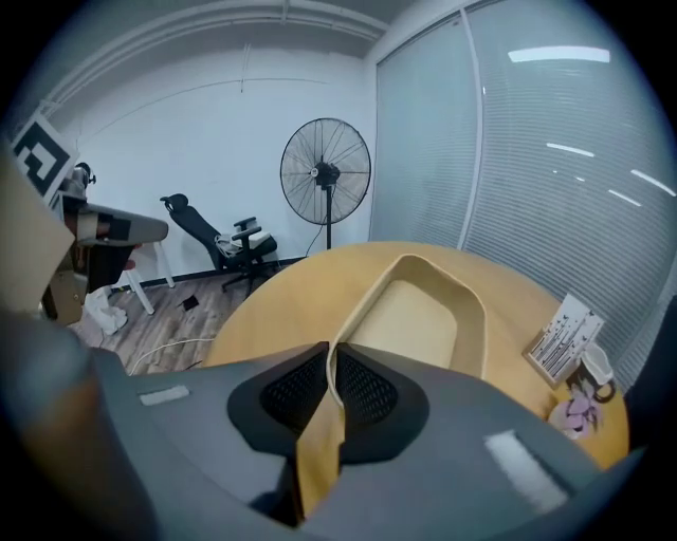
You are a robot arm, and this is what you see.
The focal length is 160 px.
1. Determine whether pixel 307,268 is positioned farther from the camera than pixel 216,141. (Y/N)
N
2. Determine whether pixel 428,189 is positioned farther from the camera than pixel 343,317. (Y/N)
Y
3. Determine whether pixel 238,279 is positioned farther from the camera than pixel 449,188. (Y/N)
Y
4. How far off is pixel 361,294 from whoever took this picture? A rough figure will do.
32cm from the camera.
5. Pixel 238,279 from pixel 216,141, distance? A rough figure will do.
About 138cm, straight-line.
